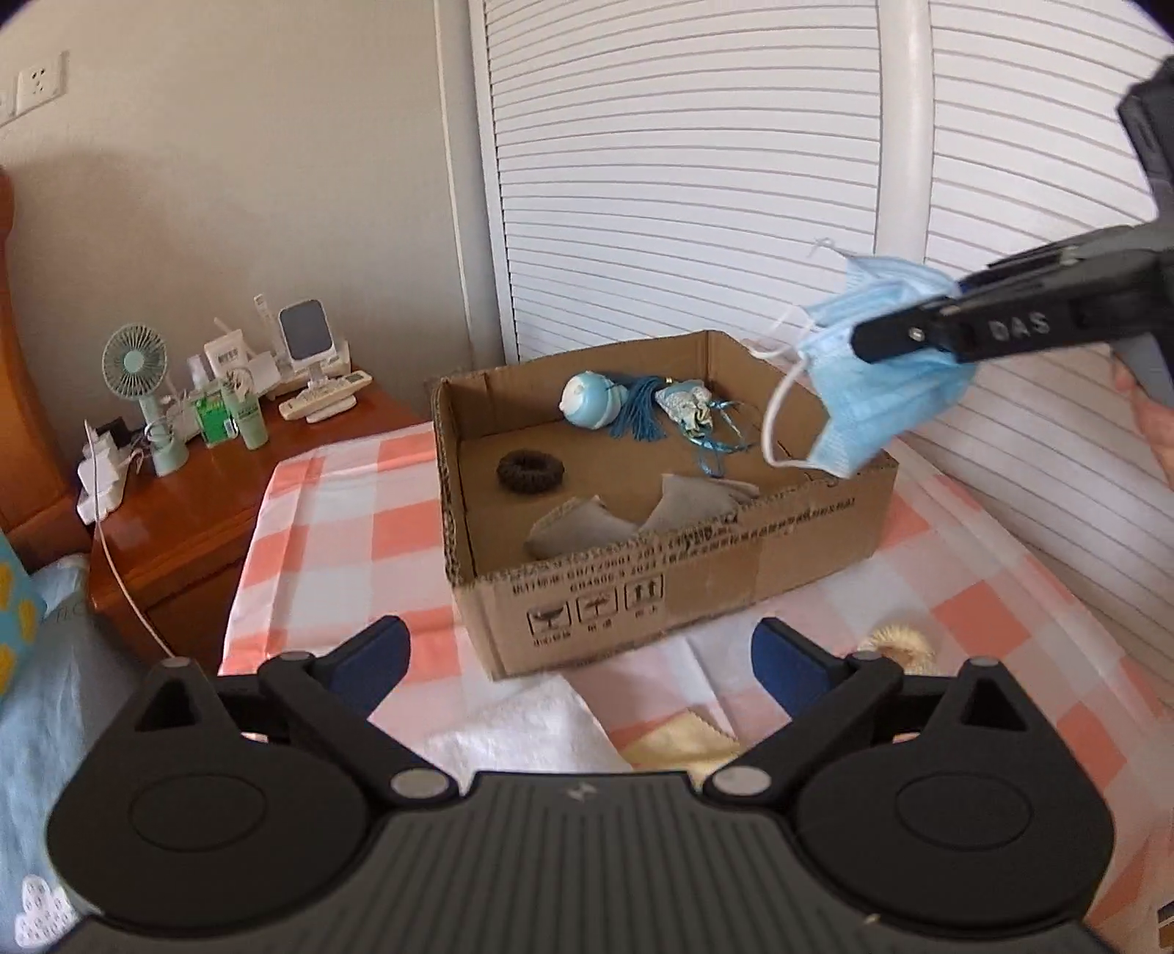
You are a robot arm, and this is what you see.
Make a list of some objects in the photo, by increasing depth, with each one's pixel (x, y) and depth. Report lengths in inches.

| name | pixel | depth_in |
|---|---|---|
| beige cloth | [687, 742] | 9.1 |
| white cloth | [547, 726] | 9.1 |
| brown cardboard box | [521, 615] | 9.5 |
| beige scrunchie | [905, 645] | 9.8 |
| dark brown hair tie | [524, 472] | 14.9 |
| light blue round jar | [590, 400] | 16.5 |
| blue tassel | [637, 414] | 17.5 |
| green desk fan | [134, 359] | 20.1 |
| green bottle | [243, 404] | 22.6 |
| white power strip | [310, 401] | 25.5 |

